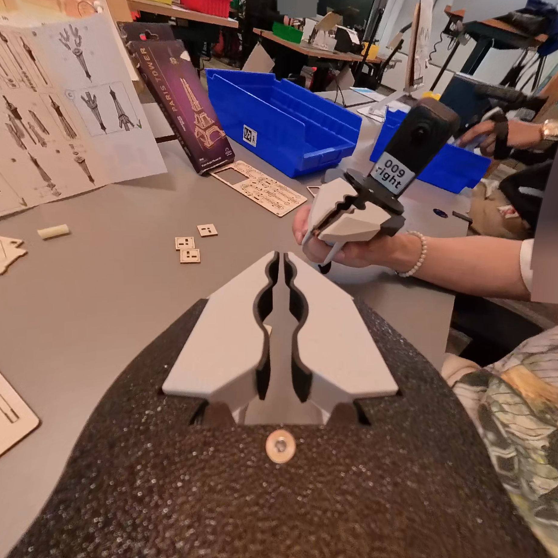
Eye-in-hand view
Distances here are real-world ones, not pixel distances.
direct distance point <379, 385>–point <121, 33>: 520 mm
direct distance the purple kit box located at <184, 106>–point <239, 14>: 4157 mm
direct distance point <123, 181>–point <301, 109>: 471 mm
direct distance the grey worktop located at <119, 288>–point <540, 79>: 4603 mm
camera depth of the grey worktop located at <119, 288>: 253 mm
point <379, 385> vs point <123, 181> nearer camera: point <379, 385>
distance from camera to the purple kit box located at <184, 106>: 397 mm
